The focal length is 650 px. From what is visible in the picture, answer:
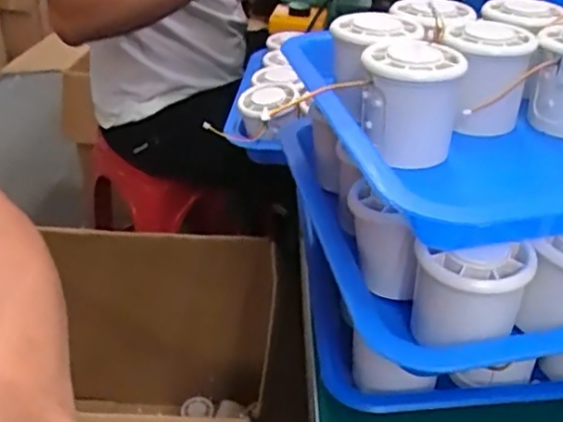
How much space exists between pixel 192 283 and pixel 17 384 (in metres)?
0.962

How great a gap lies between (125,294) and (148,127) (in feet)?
1.201

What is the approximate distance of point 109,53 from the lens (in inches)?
42.05

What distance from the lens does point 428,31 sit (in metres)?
0.396

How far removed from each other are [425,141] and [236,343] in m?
0.872

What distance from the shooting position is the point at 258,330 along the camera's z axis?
117.9 cm

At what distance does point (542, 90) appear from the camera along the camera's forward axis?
0.403 metres

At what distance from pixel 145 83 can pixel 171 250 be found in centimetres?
30.7

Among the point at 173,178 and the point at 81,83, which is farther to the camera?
the point at 81,83

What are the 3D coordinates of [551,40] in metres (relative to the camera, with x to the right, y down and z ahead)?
(0.168, -0.106, 0.397)

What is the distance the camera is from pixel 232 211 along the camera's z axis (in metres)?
1.105

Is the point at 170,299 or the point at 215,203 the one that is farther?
the point at 170,299

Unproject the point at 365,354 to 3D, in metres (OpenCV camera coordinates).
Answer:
(0.053, 0.090, 0.405)

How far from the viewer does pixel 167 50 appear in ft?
3.443

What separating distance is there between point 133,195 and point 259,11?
2.401 feet

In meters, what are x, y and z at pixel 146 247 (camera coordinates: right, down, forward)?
(-0.246, 0.066, 1.210)

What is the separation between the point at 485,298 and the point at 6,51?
97.05 inches

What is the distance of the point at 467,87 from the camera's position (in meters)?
0.356

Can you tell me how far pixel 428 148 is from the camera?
42.3 cm

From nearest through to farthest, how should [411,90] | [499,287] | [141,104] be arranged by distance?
[499,287]
[411,90]
[141,104]

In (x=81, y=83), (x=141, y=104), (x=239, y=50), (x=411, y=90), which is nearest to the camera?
(x=411, y=90)

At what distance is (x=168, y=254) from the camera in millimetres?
1199

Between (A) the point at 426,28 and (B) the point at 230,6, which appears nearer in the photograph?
(A) the point at 426,28
